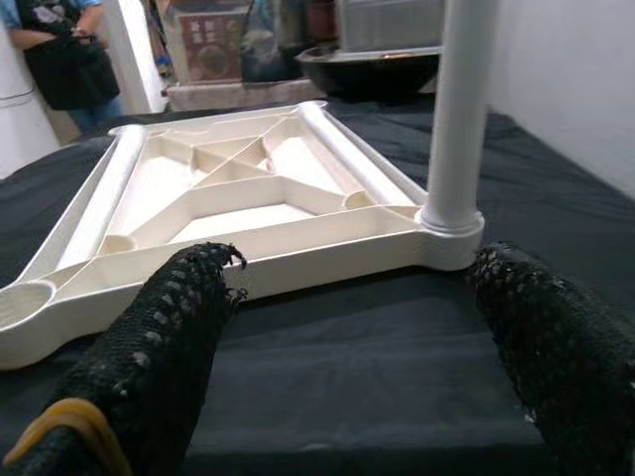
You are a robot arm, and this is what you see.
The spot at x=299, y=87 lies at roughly 1.116 m from the camera.
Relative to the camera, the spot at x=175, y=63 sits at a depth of 1.170 m.
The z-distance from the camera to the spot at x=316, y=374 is 0.213 m.
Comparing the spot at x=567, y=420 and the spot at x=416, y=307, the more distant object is the spot at x=416, y=307.
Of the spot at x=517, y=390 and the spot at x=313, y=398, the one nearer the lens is the spot at x=517, y=390.
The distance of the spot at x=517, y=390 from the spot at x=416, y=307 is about 0.174 m.
